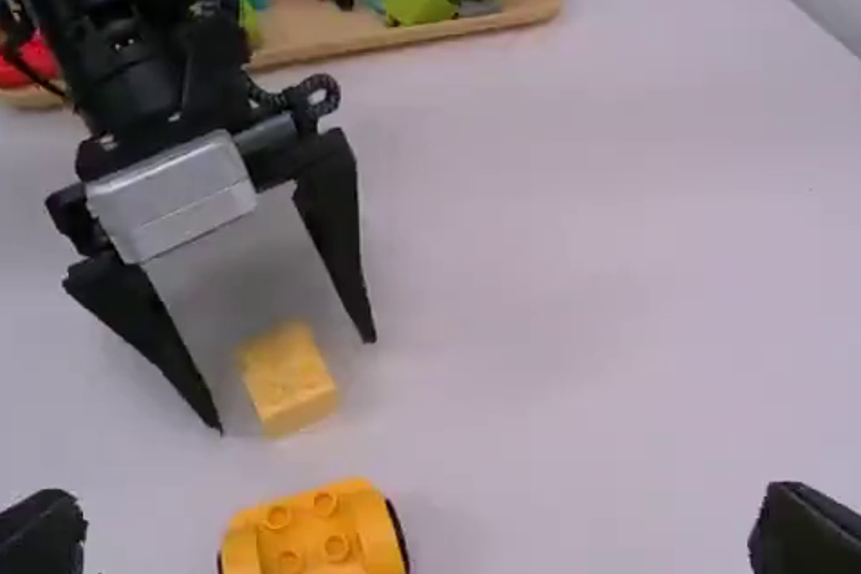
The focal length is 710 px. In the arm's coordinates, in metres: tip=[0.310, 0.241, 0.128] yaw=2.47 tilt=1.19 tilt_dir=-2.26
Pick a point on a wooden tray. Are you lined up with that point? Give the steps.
Wooden tray: pixel (304, 27)
Going straight down, the gripper lands: below the image
Gap right in the image ≈ -0.072 m
Gap up in the image ≈ 0.395 m
Image right, in the arm's axes = (cos(yaw), sin(yaw)) = (cos(2.47), sin(2.47)) = (-0.783, 0.622)
Image up, in the arm's axes = (-sin(yaw), cos(yaw)) = (-0.622, -0.783)
Move = gap right * image right + gap up * image up = -0.072 * (-0.783, 0.622) + 0.395 * (-0.622, -0.783) = (-0.189, -0.354) m
Target = tip + move = (0.310, 0.241) + (-0.189, -0.354) = (0.121, -0.113) m
Length of the move = sqrt((-0.189)^2 + (-0.354)^2) = 0.401 m
Lined up (within 0.02 m)? 0.401 >= 0.02, so no
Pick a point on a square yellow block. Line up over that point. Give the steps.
Square yellow block: pixel (289, 383)
Going straight down, the gripper lands: below the image
Gap right in the image ≈ -0.048 m
Gap up in the image ≈ 0.117 m
Image right, in the arm's axes = (cos(yaw), sin(yaw)) = (cos(2.47), sin(2.47)) = (-0.783, 0.622)
Image up, in the arm's axes = (-sin(yaw), cos(yaw)) = (-0.622, -0.783)
Move = gap right * image right + gap up * image up = -0.048 * (-0.783, 0.622) + 0.117 * (-0.622, -0.783) = (-0.035, -0.121) m
Target = tip + move = (0.310, 0.241) + (-0.035, -0.121) = (0.275, 0.120) m
Length of the move = sqrt((-0.035)^2 + (-0.121)^2) = 0.126 m
Lined up before moving (within 0.02 m)? 0.126 >= 0.02, so no
